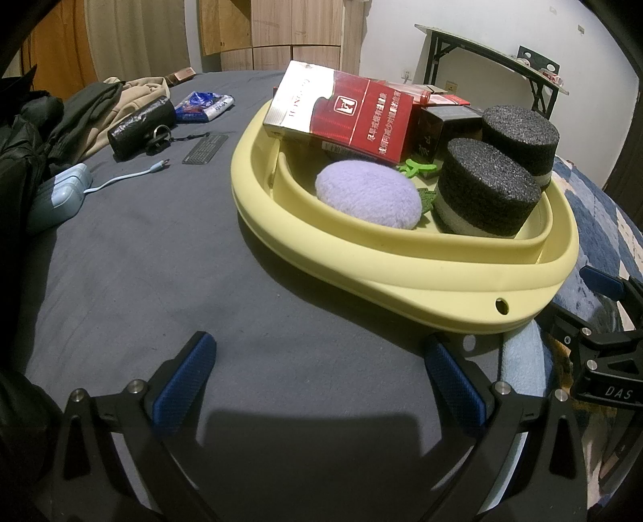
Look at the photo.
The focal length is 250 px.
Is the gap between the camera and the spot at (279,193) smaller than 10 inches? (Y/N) Y
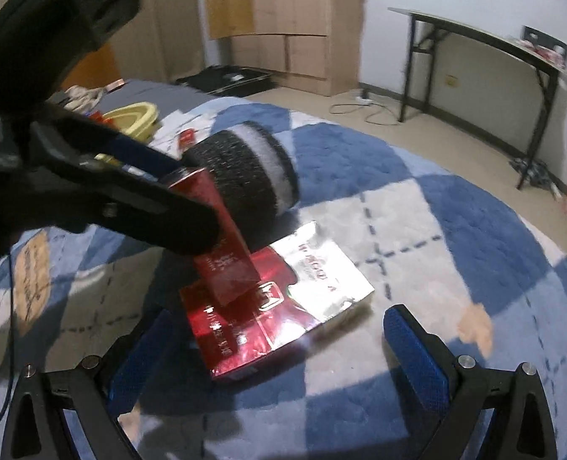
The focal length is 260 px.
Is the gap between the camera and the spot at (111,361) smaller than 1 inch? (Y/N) N
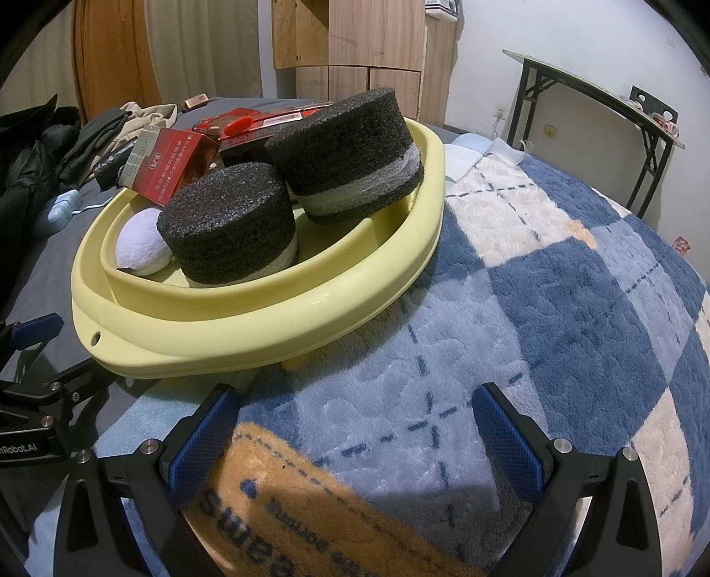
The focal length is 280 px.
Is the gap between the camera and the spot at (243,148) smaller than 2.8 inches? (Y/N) N
